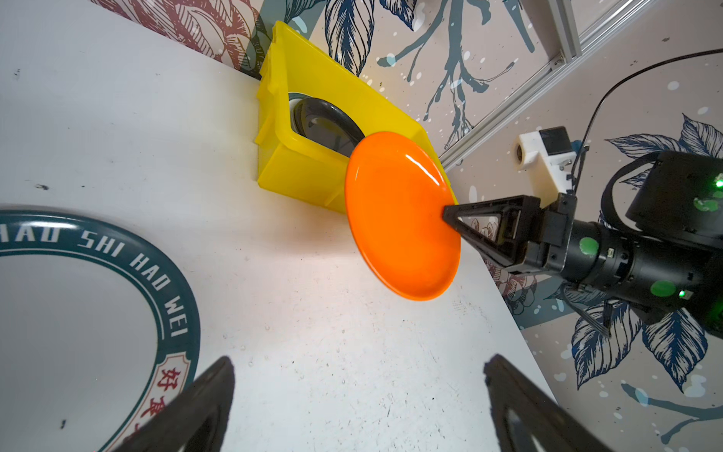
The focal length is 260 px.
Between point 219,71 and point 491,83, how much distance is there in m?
0.63

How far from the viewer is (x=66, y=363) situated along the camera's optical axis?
6.31 inches

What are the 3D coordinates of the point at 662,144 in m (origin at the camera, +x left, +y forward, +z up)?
(-0.610, 0.525, 0.154)

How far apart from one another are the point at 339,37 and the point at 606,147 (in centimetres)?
62.8

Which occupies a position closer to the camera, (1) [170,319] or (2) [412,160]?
(1) [170,319]

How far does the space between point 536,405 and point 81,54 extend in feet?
1.45

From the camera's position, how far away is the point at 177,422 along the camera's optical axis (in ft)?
0.22

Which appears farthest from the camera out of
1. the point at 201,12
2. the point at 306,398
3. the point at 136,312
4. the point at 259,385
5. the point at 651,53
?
the point at 651,53

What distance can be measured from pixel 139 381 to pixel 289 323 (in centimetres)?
12.0

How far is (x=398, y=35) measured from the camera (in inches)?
19.32

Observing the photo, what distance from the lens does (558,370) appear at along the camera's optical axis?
25.03 inches

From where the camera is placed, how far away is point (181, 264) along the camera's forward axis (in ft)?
0.75

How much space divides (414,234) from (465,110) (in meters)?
0.61

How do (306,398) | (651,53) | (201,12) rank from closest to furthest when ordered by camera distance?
(306,398)
(201,12)
(651,53)

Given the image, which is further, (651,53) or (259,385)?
(651,53)

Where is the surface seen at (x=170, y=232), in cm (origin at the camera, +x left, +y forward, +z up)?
(17.6, 23.6, -0.6)

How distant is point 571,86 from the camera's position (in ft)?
2.11

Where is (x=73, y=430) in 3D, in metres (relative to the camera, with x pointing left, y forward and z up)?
(0.167, 0.150, -0.111)

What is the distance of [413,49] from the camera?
523mm

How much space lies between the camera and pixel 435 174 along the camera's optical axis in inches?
11.27

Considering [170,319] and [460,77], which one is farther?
[460,77]

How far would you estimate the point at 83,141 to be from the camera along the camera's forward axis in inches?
8.86

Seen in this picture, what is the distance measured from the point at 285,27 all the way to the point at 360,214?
0.34 m
